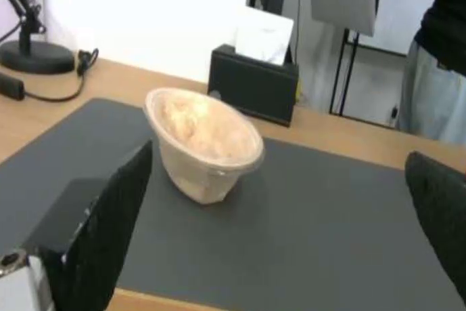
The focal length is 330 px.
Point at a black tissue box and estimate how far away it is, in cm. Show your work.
Pixel: (260, 88)
Edge pixels: (210, 71), (295, 97)
Apparent size = √((295 - 210)² + (97 - 71)²) = 89 px
True size ≈ 19.6 cm
Depth = focal length · true size / apparent size = 330 · 19.6 / 89 = 72.7 cm
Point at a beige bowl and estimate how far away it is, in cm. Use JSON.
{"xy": [211, 143], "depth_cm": 50.6}
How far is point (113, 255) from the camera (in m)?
0.103
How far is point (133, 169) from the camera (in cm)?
11.5
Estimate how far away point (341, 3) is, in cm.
200.5
